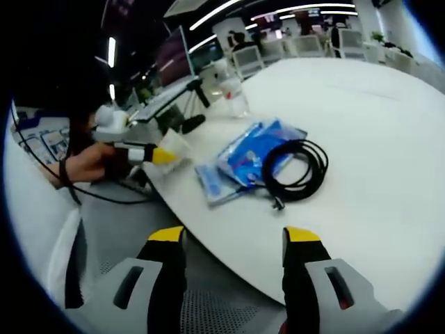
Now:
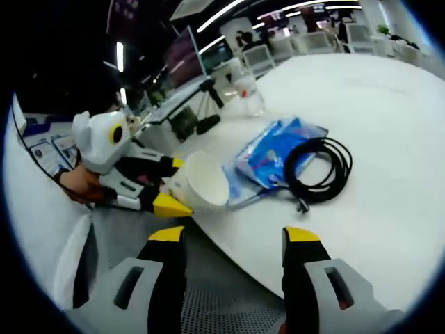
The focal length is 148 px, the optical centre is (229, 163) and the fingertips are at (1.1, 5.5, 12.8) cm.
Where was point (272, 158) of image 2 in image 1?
[251, 159]
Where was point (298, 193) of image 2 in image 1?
[275, 192]
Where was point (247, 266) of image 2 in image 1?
[227, 261]
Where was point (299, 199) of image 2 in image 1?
[275, 197]
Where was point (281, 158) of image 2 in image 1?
[260, 159]
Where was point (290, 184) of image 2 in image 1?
[267, 183]
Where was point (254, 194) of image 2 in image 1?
[233, 192]
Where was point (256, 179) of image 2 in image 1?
[236, 177]
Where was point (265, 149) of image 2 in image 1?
[245, 150]
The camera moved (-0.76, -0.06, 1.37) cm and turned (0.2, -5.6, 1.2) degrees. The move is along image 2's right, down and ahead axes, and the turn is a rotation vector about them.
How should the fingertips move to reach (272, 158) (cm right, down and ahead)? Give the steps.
Same point in image 1: (251, 159)
Lens distortion: small
Corrected for the turn = (251, 159) rotated by (-0.2, 5.6, -1.2) degrees = (266, 159)
Parallax in x = 266 - 272 = -6 px, too small to triangulate
Depth: about 23.1 cm
Right of the camera: about 7.0 cm
Down from the camera: about -0.7 cm
From the fingertips = (right, down, depth) - fingertips = (7.0, -0.7, 23.1) - (1.1, 5.5, 12.8) = (5.9, -6.2, 10.3) cm
Between the fingers? no
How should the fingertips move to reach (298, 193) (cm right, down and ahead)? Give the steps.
Same point in image 1: (275, 192)
Lens distortion: small
Corrected for the turn = (275, 192) rotated by (-0.2, 5.6, -1.2) degrees = (292, 192)
Parallax in x = 292 - 298 = -6 px, too small to triangulate
Depth: about 17.4 cm
Right of the camera: about 9.0 cm
Down from the camera: about 3.9 cm
From the fingertips = (right, down, depth) - fingertips = (9.0, 3.9, 17.4) - (1.1, 5.5, 12.8) = (7.9, -1.6, 4.6) cm
Between the fingers? no
